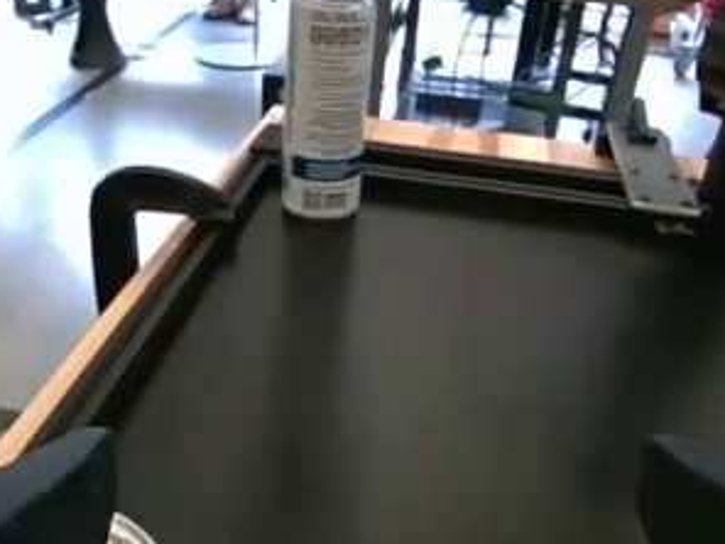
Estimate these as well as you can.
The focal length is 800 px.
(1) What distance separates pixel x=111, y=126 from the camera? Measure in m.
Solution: 2.879 m
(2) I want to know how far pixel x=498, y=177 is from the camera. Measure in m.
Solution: 0.671 m
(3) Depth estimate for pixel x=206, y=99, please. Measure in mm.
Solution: 3201 mm
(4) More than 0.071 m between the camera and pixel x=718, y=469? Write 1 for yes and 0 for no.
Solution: 1
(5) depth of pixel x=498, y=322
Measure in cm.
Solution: 48.8 cm
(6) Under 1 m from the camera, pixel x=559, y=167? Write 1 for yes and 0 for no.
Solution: 1
